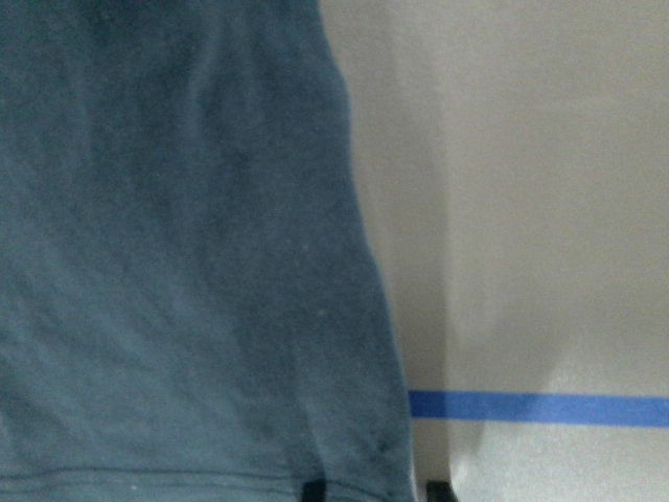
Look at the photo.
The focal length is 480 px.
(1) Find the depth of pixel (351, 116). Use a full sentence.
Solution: Pixel (351, 116) sits 109 millimeters from the camera.
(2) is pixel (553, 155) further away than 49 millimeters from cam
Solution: yes
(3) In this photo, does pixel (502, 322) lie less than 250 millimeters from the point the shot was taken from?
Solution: yes
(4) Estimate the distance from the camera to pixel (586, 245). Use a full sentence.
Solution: The scene depth at pixel (586, 245) is 112 millimeters.
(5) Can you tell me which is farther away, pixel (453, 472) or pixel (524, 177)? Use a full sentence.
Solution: Comparing pixel (524, 177) and pixel (453, 472), the more distant object is pixel (453, 472).
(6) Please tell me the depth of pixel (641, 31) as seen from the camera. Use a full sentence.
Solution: Looking through the camera, pixel (641, 31) is about 93 millimeters away.
